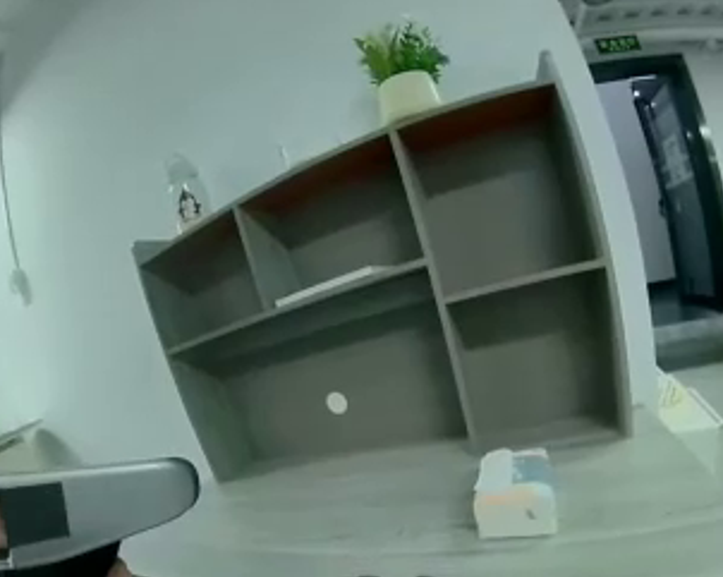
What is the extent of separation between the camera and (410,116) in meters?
0.56

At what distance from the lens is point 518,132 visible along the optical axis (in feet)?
1.99

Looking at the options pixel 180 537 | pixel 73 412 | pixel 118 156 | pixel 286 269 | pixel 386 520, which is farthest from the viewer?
pixel 73 412

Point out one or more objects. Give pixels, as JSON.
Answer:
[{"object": "small potted plant", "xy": [405, 51]}]

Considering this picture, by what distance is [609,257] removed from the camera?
0.46 meters

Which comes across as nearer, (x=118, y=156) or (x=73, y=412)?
(x=118, y=156)

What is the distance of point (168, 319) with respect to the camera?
0.80 m

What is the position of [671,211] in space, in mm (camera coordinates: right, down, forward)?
(3014, -984, 3036)

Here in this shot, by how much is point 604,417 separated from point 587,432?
6.5 cm

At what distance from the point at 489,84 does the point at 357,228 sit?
353 millimetres

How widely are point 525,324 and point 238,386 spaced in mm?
666

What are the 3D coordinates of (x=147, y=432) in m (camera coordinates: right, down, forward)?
(-0.689, 0.409, 0.997)

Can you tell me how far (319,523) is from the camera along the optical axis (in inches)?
17.91

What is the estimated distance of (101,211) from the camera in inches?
39.73

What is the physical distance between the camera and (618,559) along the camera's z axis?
220mm

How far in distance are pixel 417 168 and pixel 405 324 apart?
28.3 cm

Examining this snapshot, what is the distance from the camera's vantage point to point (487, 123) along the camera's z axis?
1.922 ft

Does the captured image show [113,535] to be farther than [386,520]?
No
